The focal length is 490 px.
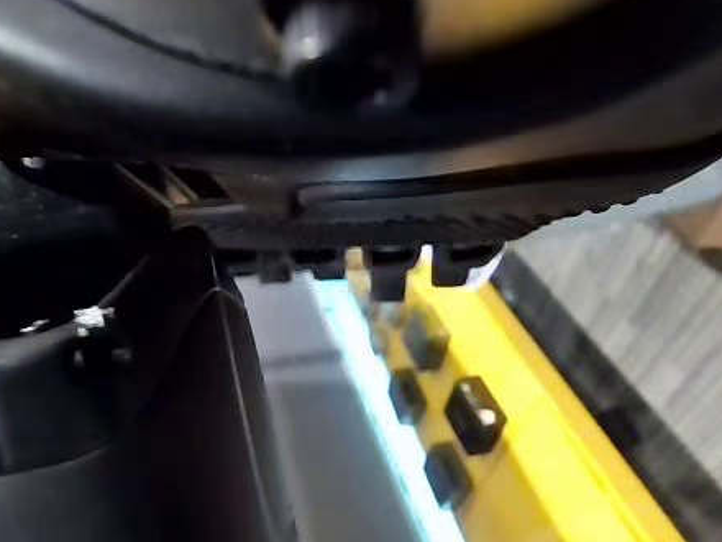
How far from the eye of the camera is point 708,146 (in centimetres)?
7.9

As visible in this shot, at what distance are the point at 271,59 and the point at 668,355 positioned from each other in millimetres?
910

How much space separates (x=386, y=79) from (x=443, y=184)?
0.70 inches

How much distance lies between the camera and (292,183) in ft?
0.22

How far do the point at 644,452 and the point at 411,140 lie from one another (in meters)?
0.97

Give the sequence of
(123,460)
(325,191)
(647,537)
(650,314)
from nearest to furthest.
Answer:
(123,460)
(325,191)
(647,537)
(650,314)

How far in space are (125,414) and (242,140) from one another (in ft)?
0.11

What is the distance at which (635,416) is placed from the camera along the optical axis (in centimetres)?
87.1

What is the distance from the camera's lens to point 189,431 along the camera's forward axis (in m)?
0.06

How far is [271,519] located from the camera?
7.2 centimetres

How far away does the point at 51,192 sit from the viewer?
0.06m

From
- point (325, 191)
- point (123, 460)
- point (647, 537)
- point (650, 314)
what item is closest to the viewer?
point (123, 460)

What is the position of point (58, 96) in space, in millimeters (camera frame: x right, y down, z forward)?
(-34, -20, 55)

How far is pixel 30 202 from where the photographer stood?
2.42 inches

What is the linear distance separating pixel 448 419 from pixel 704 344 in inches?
15.72

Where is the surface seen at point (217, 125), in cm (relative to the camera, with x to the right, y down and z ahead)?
(-1.7, -1.7, 5.8)

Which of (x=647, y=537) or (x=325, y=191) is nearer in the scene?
(x=325, y=191)

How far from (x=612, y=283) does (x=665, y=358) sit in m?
0.15

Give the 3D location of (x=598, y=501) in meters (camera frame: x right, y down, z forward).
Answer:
(0.303, 0.298, 0.650)

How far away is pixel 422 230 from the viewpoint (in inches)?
3.19

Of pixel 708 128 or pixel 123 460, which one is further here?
pixel 708 128

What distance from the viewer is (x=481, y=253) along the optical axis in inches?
3.99
